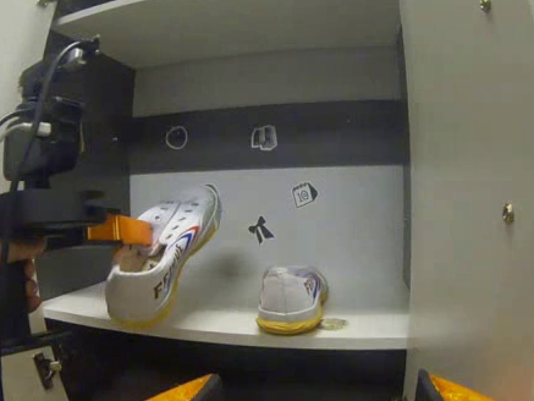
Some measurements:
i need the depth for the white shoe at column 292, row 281 About 0.383 m
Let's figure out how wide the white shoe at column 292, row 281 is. About 0.065 m
